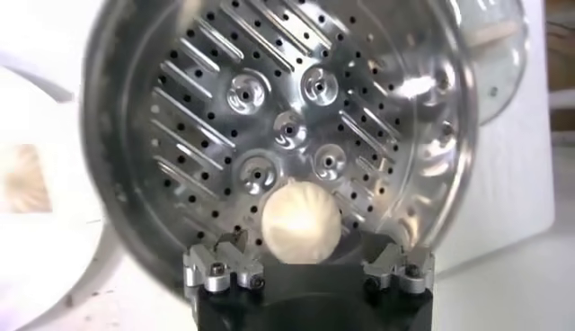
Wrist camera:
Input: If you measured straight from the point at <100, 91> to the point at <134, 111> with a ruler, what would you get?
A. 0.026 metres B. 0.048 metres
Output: B
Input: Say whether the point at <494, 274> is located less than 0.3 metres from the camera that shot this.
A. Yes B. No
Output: B
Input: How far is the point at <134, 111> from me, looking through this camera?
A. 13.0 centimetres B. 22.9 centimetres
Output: B
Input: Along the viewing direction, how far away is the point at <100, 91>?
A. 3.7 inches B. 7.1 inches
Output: B
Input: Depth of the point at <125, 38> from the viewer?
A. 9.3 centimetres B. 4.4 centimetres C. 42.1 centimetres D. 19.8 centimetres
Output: D
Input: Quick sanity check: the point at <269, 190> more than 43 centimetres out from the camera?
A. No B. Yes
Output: A
